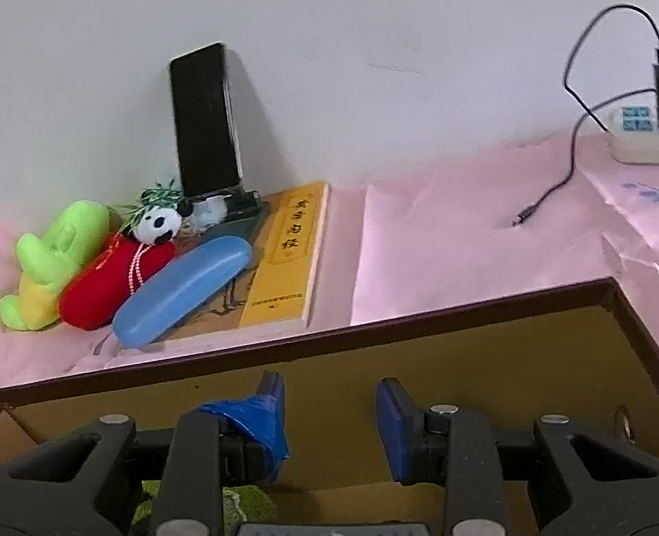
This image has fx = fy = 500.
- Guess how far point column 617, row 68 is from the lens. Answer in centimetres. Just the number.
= 46.7
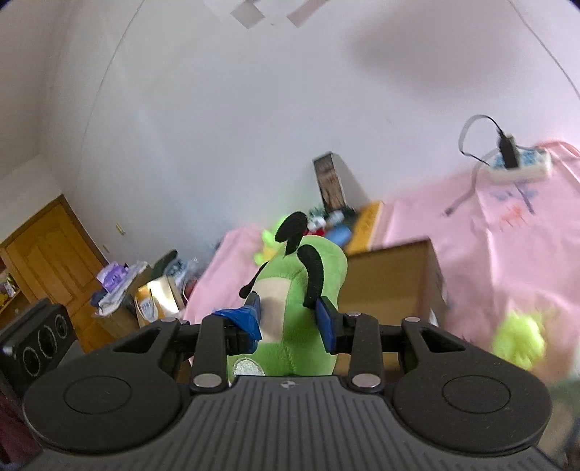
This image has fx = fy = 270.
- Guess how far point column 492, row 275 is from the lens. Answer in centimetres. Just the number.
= 30.5
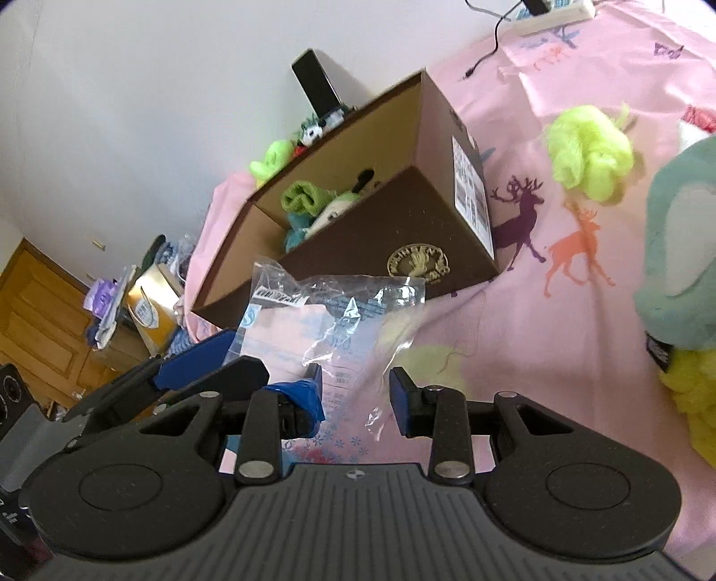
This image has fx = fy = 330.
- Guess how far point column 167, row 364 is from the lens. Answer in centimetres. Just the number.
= 15.7
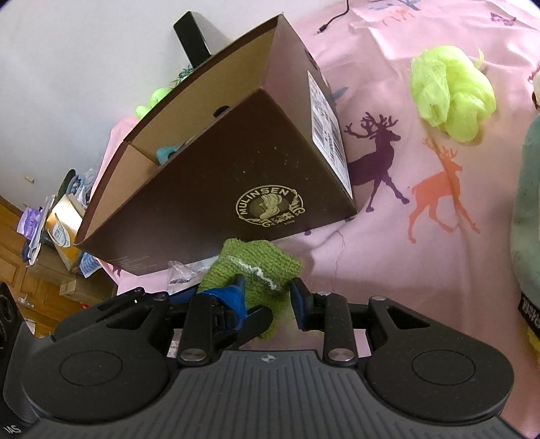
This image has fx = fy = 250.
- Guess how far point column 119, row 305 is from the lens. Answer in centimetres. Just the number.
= 15.1
